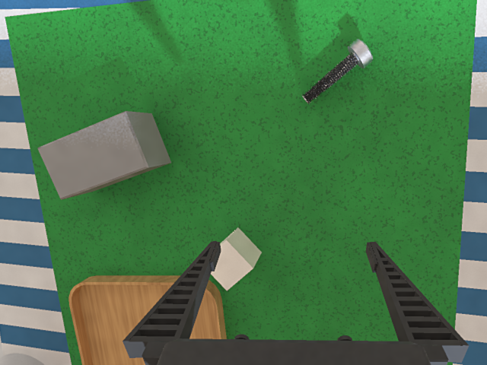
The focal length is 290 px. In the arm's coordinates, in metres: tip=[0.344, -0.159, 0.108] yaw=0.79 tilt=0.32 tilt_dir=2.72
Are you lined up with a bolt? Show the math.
Bolt: pixel (354, 58)
Spot straight below the gripper: (304, 206)
Offset right in the image ≈ 0.036 m
Offset up in the image ≈ 0.112 m
Image right, in the arm's axes = (cos(yaw), sin(yaw)) = (cos(0.79), sin(0.79)) = (0.704, 0.710)
Image up, in the arm's axes = (-sin(yaw), cos(yaw)) = (-0.710, 0.704)
Move = offset right × image right + offset up × image up = 0.036 × (0.704, 0.710) + 0.112 × (-0.710, 0.704) = (-0.054, 0.104) m
Target = tip + move = (0.344, -0.159) + (-0.054, 0.104) = (0.290, -0.055) m
Length of the move = √((-0.054)² + 0.104²) = 0.117 m
Lined up (within 0.02 m)? 0.117 ≥ 0.02, so no
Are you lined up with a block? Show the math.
Block: pixel (235, 258)
Spot straight below the gripper: (304, 206)
Offset right in the image ≈ -0.050 m
Offset up in the image ≈ -0.036 m
Image right, in the arm's axes = (cos(yaw), sin(yaw)) = (cos(0.79), sin(0.79)) = (0.704, 0.710)
Image up, in the arm's axes = (-sin(yaw), cos(yaw)) = (-0.710, 0.704)
Move = offset right × image right + offset up × image up = -0.050 × (0.704, 0.710) + (-0.036) × (-0.710, 0.704) = (-0.010, -0.061) m
Target = tip + move = (0.344, -0.159) + (-0.010, -0.061) = (0.334, -0.220) m
Length of the move = √((-0.010)² + (-0.061)²) = 0.062 m
Lined up (within 0.02 m)? 0.062 ≥ 0.02, so no
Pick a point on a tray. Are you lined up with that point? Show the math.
Tray: pixel (122, 310)
Spot straight below the gripper: (304, 206)
Offset right in the image ≈ -0.177 m
Offset up in the image ≈ -0.110 m
Image right, in the arm's axes = (cos(yaw), sin(yaw)) = (cos(0.79), sin(0.79)) = (0.704, 0.710)
Image up, in the arm's axes = (-sin(yaw), cos(yaw)) = (-0.710, 0.704)
Move = offset right × image right + offset up × image up = -0.177 × (0.704, 0.710) + (-0.110) × (-0.710, 0.704) = (-0.047, -0.203) m
Target = tip + move = (0.344, -0.159) + (-0.047, -0.203) = (0.297, -0.362) m
Length of the move = √((-0.047)² + (-0.203)²) = 0.208 m
Lined up (within 0.02 m)? 0.208 ≥ 0.02, so no
